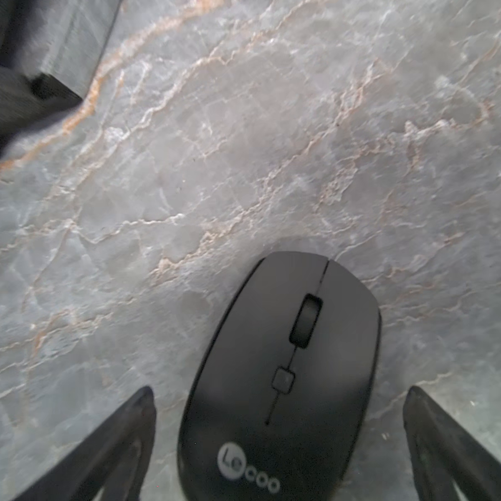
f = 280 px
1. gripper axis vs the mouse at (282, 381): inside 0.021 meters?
yes
